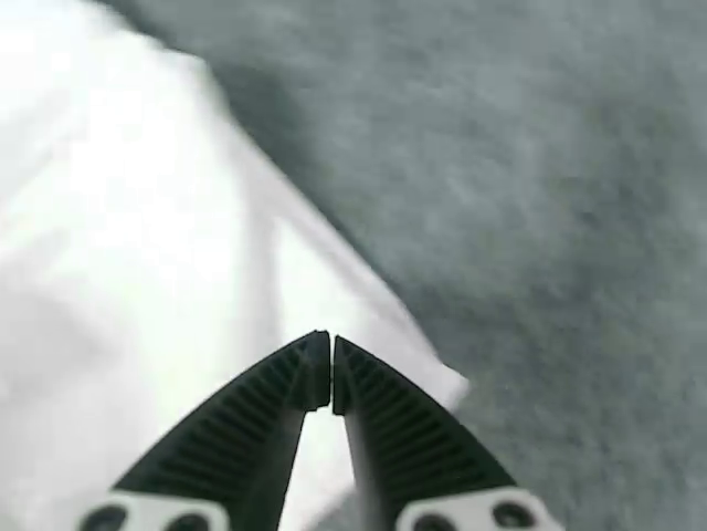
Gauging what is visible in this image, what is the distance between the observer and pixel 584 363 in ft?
0.62

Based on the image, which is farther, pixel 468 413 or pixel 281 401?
pixel 468 413

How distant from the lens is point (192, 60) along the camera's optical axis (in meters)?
0.15

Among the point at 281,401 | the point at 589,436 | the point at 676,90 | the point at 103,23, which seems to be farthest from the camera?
the point at 589,436

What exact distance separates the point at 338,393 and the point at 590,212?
0.11 meters

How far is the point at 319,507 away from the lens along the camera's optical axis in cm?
19.3

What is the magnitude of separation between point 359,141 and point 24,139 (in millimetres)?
102

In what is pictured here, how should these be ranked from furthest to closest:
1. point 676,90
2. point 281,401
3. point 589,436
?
point 589,436 > point 676,90 > point 281,401

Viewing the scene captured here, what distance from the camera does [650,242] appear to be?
17.9 cm

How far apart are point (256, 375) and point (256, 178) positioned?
0.217 feet

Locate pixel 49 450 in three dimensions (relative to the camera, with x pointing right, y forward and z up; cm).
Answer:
(-11.0, 17.3, -6.4)

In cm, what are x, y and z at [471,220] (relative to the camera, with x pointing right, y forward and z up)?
(3.7, 17.1, 1.6)

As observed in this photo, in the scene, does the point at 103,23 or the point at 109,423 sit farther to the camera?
the point at 109,423

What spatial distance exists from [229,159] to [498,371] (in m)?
0.12

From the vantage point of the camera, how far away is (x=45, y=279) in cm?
15.9

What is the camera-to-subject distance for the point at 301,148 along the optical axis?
16.0 cm

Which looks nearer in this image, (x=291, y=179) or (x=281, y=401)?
(x=281, y=401)

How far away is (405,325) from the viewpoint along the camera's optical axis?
0.17 metres

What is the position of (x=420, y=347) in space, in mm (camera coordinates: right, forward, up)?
(20, 175, -29)

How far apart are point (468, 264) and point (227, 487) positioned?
11.8 centimetres

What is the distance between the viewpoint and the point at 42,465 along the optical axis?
174mm

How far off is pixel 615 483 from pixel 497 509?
163 mm

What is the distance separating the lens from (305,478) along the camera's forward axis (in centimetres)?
18.8
